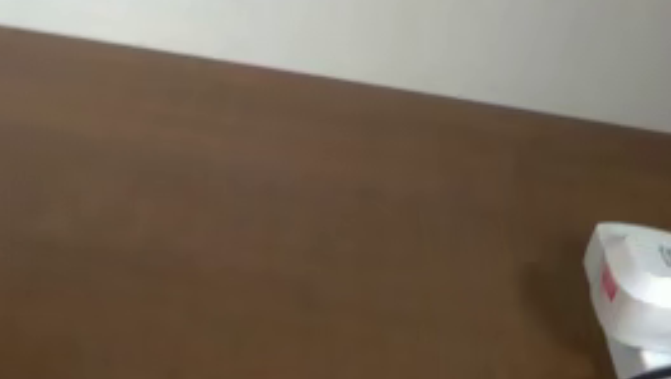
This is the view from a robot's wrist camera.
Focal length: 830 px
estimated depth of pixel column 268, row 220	0.455 metres
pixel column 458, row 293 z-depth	0.425 metres
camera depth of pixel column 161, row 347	0.355 metres
